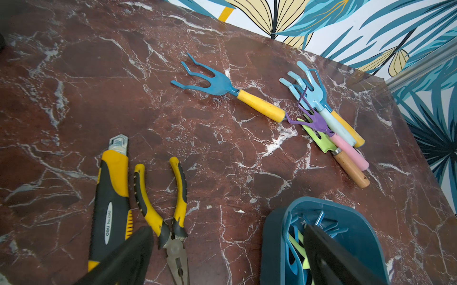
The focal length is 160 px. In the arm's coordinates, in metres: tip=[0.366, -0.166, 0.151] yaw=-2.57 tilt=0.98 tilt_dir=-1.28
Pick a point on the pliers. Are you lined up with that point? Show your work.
Pliers: pixel (170, 236)
Where the gripper would land if it went straight down: (189, 228)
Error right in the image ≈ -0.023 m
Error up in the image ≈ -0.008 m
Image right, in the arm's axes = (cos(yaw), sin(yaw)) = (cos(-2.57), sin(-2.57)) = (-0.841, -0.541)
Image up, in the arm's axes = (-sin(yaw), cos(yaw)) = (0.541, -0.841)
Move = error right × image right + error up × image up = -0.023 × (-0.841, -0.541) + (-0.008) × (0.541, -0.841) = (0.015, 0.019) m
New position = tip + move = (0.366, -0.166) + (0.015, 0.019) = (0.381, -0.147) m
Distance to move = √(0.015² + 0.019²) = 0.024 m
Lined up (within 0.02 m)? 0.024 ≥ 0.02, so no
